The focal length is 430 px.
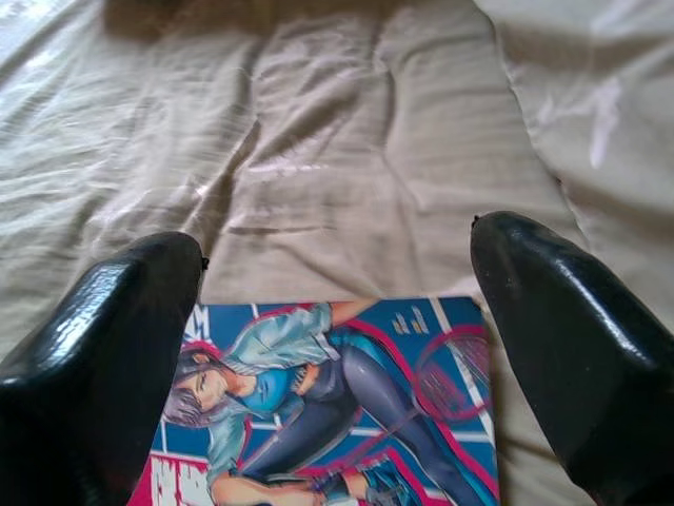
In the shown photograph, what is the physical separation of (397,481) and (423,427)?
28mm

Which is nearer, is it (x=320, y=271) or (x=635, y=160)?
(x=635, y=160)

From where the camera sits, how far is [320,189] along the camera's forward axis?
1.109ft

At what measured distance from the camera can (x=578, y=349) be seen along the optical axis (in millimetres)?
65

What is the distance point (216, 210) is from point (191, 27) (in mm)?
340

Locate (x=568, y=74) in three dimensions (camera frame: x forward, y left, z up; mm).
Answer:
(266, -153, 114)

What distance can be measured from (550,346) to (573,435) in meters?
0.014

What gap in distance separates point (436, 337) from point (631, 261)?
0.103m

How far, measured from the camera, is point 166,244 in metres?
0.085

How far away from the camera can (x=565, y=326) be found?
0.067 meters

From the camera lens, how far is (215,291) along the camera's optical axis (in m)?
0.306

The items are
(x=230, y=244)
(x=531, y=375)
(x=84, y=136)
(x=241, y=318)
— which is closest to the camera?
(x=531, y=375)

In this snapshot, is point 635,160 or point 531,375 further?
point 635,160

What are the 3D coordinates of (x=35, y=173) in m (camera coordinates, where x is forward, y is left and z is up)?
(0.455, 0.321, 0.085)

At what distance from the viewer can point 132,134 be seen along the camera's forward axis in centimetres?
45.2

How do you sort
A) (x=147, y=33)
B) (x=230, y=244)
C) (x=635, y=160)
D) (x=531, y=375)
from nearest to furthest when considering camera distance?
(x=531, y=375) < (x=635, y=160) < (x=230, y=244) < (x=147, y=33)

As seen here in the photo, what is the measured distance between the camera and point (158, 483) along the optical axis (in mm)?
232

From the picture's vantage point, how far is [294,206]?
33.5 centimetres

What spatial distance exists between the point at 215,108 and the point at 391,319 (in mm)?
317

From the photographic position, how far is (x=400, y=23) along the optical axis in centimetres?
44.3

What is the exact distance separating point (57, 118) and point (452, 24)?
469 mm

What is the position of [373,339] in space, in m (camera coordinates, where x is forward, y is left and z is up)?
(0.243, -0.024, -0.051)

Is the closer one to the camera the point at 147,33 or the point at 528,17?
the point at 528,17
